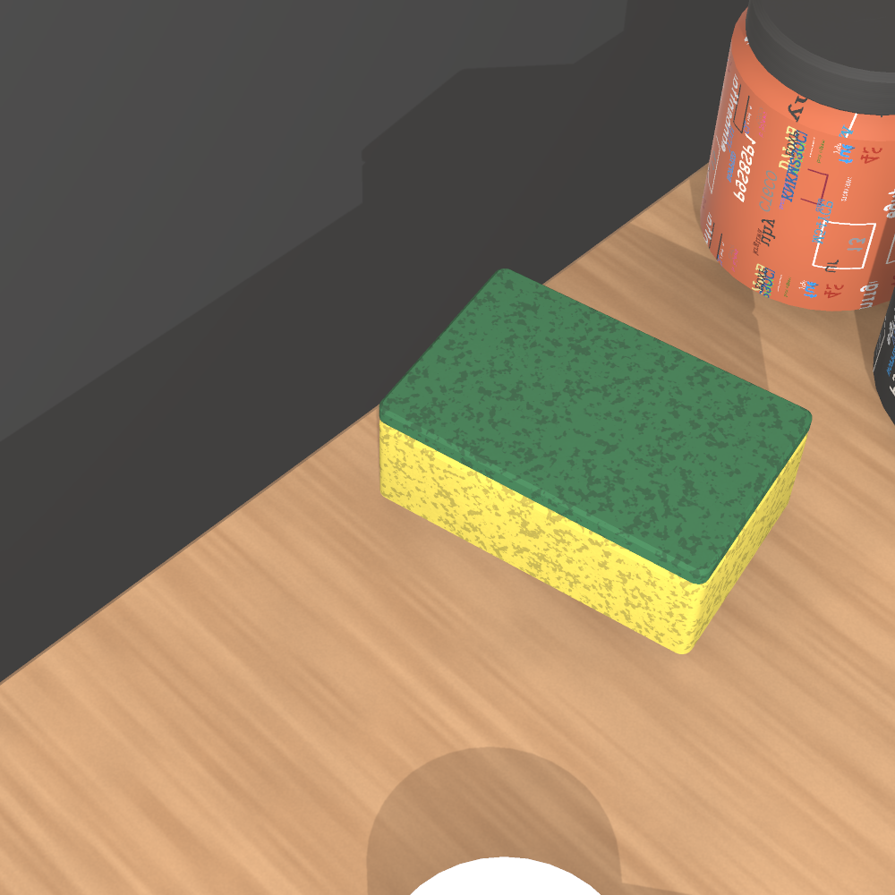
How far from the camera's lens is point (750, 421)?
0.47 m

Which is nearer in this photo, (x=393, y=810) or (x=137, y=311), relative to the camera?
(x=393, y=810)

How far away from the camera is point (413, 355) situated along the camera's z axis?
2.602ft

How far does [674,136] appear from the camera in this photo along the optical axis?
855 millimetres

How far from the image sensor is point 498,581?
1.606ft

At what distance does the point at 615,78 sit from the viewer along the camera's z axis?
0.78 m

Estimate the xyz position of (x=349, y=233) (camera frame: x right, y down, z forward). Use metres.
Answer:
(-0.038, -0.084, 0.698)

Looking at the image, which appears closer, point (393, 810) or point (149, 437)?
point (393, 810)

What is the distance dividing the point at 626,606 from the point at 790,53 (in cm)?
15.8

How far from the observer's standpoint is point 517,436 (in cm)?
47.0

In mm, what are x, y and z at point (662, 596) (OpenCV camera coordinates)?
(55, 38, 460)

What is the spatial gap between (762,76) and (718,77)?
0.36m

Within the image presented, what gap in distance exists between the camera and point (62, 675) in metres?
0.47

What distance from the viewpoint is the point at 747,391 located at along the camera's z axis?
1.581 feet

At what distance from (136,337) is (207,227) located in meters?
0.05

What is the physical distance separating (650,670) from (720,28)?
440mm

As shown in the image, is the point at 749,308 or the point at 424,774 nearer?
the point at 424,774
